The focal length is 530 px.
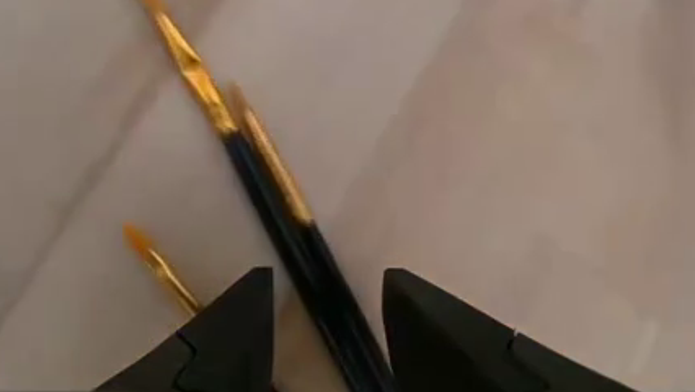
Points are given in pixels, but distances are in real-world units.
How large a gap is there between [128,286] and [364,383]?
0.179 feet

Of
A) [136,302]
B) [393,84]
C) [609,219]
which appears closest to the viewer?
[136,302]

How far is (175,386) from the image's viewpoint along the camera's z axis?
0.059 meters

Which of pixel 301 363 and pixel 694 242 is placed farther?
pixel 694 242

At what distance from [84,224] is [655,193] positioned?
0.143 metres

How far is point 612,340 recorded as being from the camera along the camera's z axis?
14.4cm

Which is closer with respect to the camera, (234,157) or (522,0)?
(234,157)

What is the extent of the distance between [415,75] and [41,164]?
8.3 centimetres

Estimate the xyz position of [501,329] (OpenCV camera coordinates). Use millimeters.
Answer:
(22, 19, 79)

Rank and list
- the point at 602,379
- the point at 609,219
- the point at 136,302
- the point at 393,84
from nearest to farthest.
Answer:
the point at 602,379, the point at 136,302, the point at 393,84, the point at 609,219

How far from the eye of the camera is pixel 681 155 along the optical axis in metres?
0.155

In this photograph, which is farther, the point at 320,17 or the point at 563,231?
the point at 563,231

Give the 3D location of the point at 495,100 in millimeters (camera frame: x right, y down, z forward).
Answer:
(35, -23, 134)

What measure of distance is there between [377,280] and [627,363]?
2.92 inches

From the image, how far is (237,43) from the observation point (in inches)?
4.38

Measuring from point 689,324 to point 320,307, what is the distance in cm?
10.6

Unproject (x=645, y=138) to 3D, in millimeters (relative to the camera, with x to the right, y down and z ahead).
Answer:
(79, -15, 151)

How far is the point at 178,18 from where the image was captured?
0.351ft

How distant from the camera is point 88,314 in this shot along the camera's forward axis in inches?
3.85

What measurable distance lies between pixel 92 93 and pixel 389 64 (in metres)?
0.065

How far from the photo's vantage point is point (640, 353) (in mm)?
147

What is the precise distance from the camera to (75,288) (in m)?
0.097

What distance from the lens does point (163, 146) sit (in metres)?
0.105
